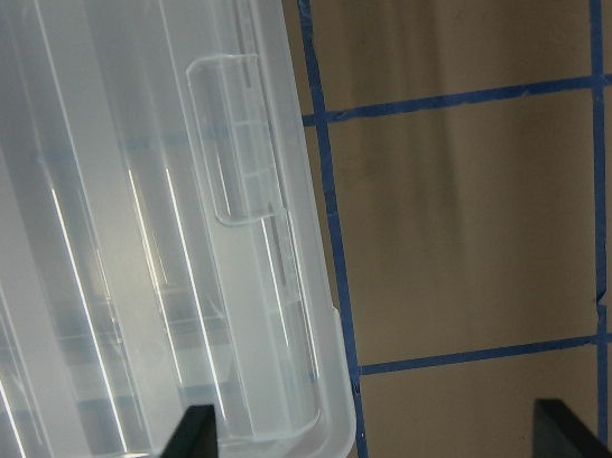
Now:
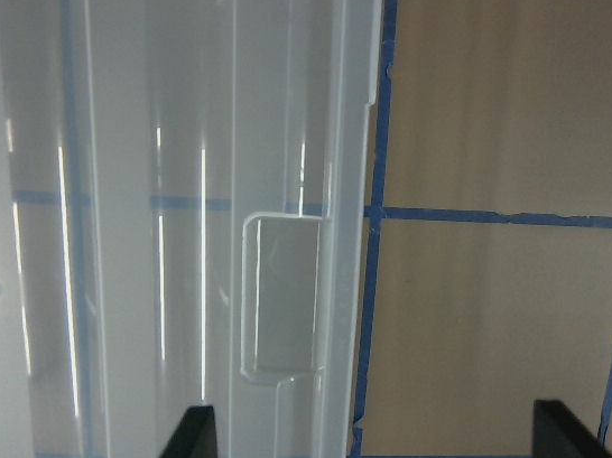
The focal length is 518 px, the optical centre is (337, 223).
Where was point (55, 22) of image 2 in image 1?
out of view
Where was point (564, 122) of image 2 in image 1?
out of view
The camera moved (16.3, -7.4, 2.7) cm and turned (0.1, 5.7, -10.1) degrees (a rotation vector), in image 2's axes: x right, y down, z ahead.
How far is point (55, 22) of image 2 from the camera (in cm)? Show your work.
Match in image 1: out of view, so can't triangulate
Depth ~ 38.1 cm
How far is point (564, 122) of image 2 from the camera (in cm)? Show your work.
Match in image 1: out of view, so can't triangulate
Depth ~ 43.0 cm
